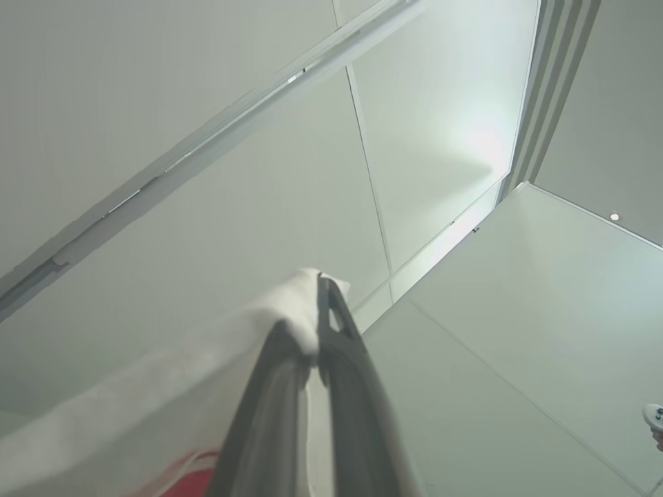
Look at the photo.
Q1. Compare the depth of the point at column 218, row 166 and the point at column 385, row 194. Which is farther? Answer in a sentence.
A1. That's the point at column 385, row 194.

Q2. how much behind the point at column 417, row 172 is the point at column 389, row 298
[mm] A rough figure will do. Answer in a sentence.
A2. The gap is 216 mm.

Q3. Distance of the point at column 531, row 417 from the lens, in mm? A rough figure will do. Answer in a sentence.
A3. The depth is 1002 mm.

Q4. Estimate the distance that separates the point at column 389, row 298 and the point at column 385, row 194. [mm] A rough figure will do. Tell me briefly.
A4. 470 mm or so.

